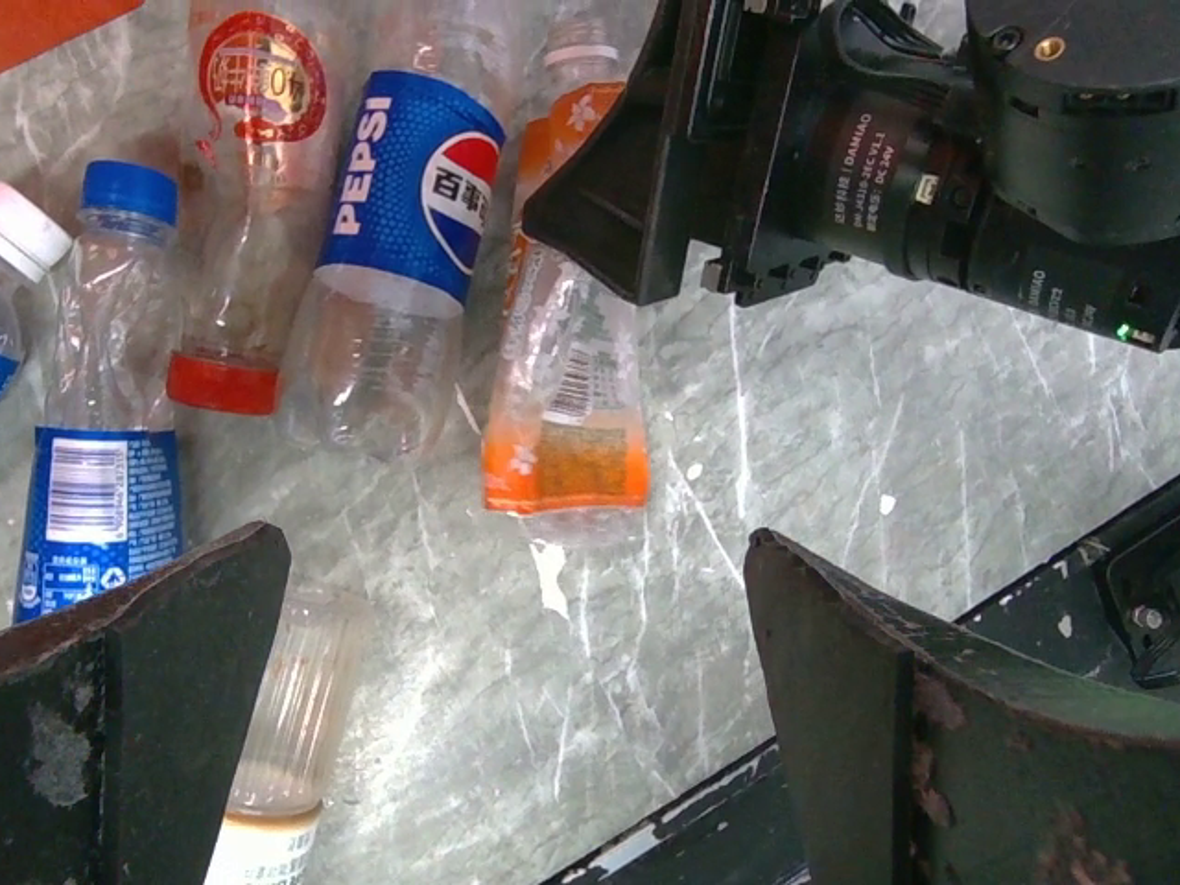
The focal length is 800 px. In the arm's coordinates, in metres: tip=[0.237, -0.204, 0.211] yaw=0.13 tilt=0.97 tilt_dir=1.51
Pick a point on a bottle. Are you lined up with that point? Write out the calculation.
Bottle: at (106, 517)
Where the gripper would land if lowered straight down: (404, 513)
Offset right in the image: about -0.102 m
Offset up in the image: about -0.001 m
Image right, in the arm's axes = (cos(yaw), sin(yaw)) = (cos(0.13), sin(0.13)) = (0.992, 0.130)
Image up, in the arm's axes = (-sin(yaw), cos(yaw)) = (-0.130, 0.992)
Move = offset right * image right + offset up * image up = -0.102 * (0.992, 0.130) + (-0.001) * (-0.130, 0.992) = (-0.101, -0.014) m
New position = tip + move = (0.237, -0.204) + (-0.101, -0.014) = (0.136, -0.218) m
Distance to move = sqrt((-0.101)^2 + (-0.014)^2) = 0.102 m
Lined up (within 0.02 m)? 0.102 >= 0.02, so no
